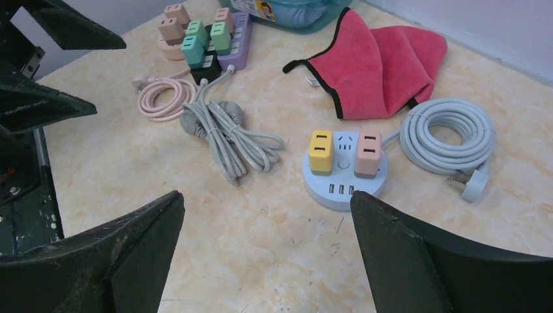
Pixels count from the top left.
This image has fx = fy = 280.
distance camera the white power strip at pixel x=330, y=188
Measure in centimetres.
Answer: 35 cm
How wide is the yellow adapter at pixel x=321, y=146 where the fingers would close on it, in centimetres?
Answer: 3 cm
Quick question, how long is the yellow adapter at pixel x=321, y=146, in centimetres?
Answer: 6 cm
